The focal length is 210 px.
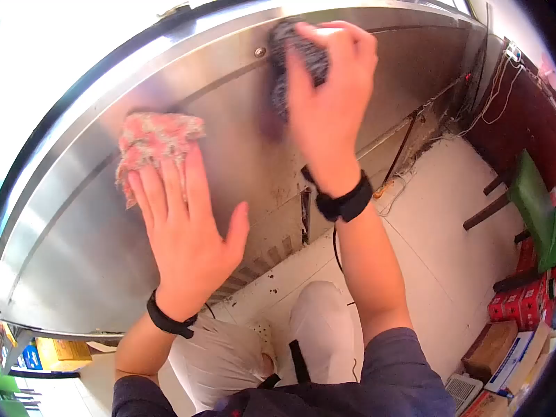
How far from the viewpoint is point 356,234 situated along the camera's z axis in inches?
9.83

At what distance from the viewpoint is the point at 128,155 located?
0.14 meters

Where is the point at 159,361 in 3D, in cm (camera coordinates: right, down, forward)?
(-18.0, 24.4, 23.4)

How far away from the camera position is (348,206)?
0.21 m

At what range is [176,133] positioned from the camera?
0.14m

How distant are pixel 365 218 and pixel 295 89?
0.17 meters

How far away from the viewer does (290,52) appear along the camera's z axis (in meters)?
0.14

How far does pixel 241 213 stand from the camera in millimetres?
217

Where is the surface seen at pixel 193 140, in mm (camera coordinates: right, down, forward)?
(-67, -55, 155)

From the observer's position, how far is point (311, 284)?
0.57 metres

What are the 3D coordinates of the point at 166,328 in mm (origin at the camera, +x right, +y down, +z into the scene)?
(-131, 146, 203)

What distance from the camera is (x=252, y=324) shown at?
2.323 feet

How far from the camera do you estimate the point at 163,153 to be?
0.14 metres
